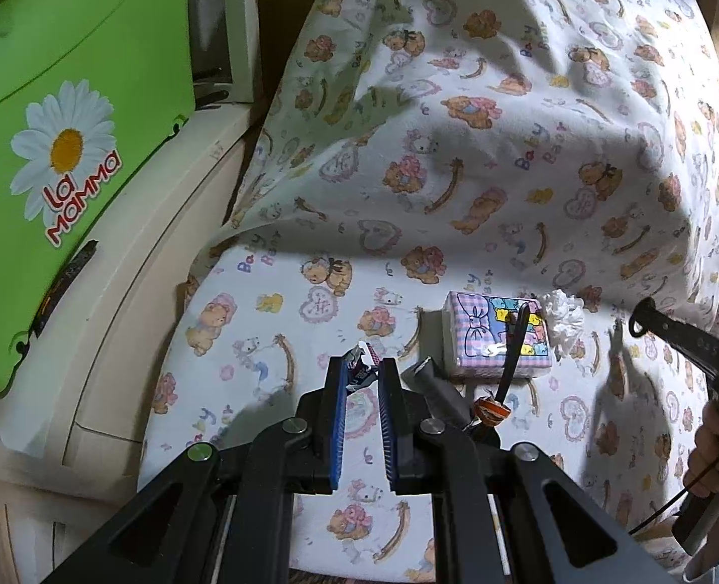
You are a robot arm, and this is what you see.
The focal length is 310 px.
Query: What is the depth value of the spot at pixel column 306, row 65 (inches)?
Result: 9.8 inches
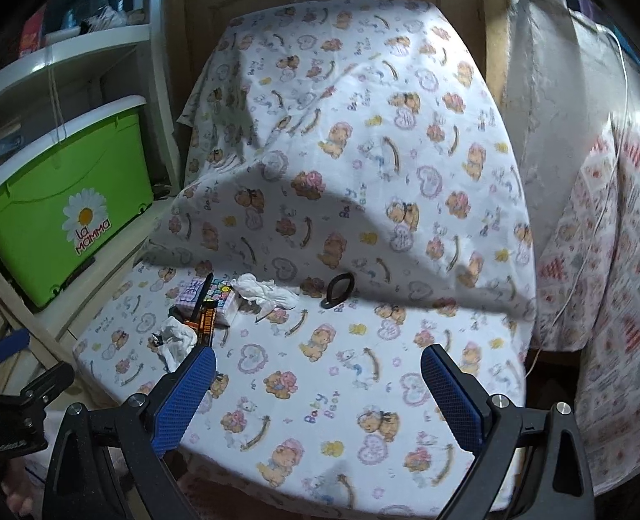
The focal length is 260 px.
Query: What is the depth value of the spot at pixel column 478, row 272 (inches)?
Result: 10.1 inches
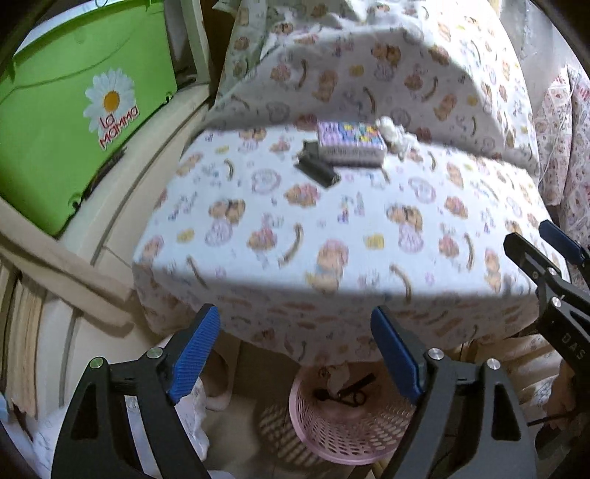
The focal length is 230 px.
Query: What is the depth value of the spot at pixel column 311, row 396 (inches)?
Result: 17.0 inches
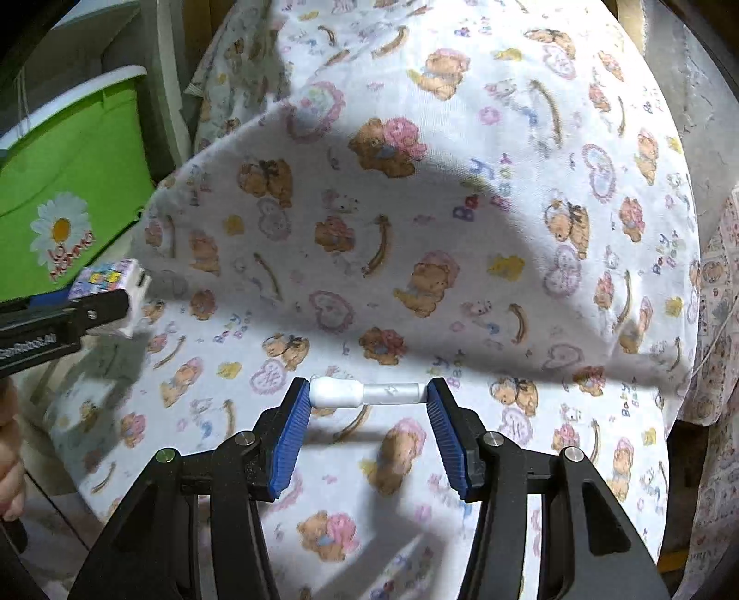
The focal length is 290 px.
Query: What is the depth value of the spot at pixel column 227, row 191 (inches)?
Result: 5.8 inches
